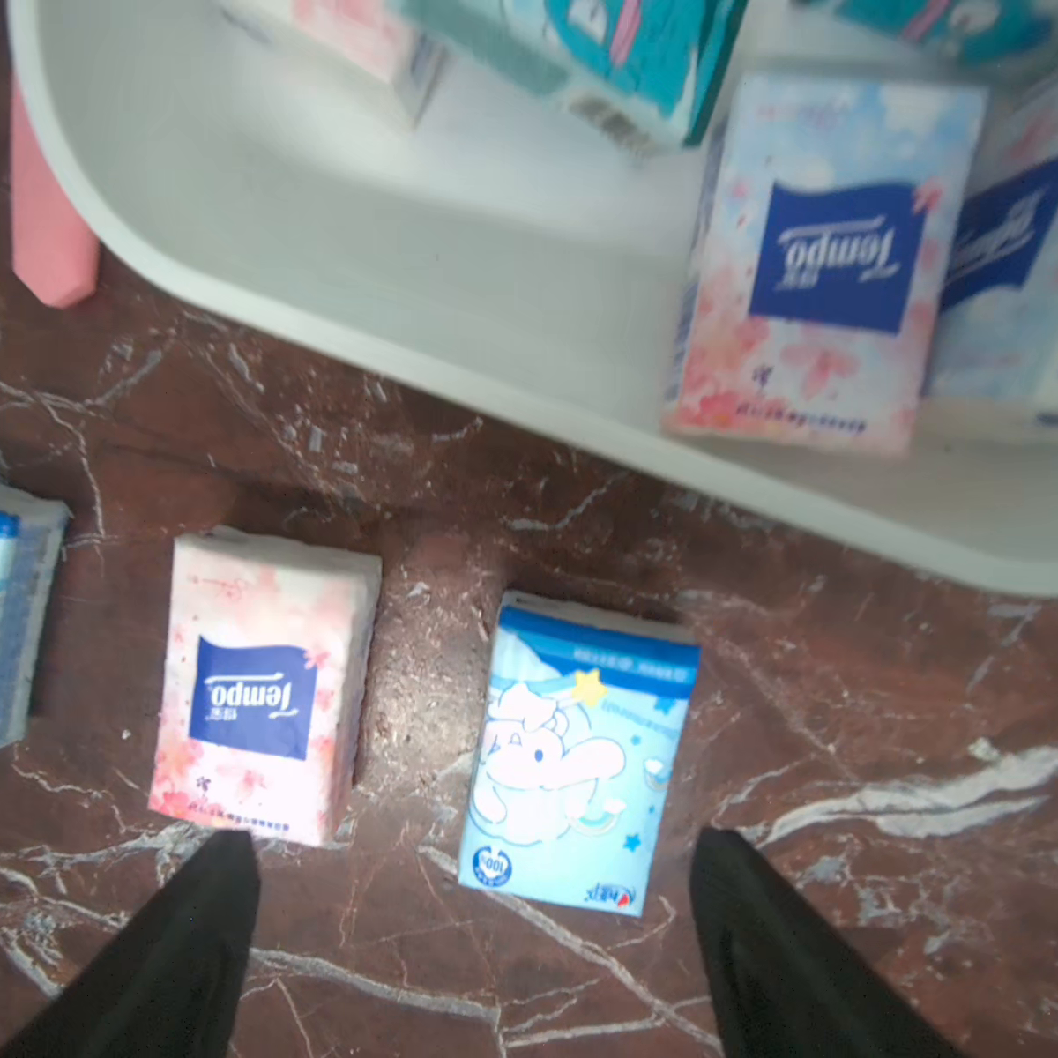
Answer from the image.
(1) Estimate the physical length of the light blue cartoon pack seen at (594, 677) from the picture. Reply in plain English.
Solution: Probably 0.074 m.
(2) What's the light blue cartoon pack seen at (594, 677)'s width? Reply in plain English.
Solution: 0.050 m wide.
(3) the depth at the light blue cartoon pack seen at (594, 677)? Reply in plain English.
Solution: Somewhere near 0.153 m.
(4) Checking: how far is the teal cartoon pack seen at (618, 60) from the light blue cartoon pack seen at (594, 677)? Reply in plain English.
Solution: ~0.131 m
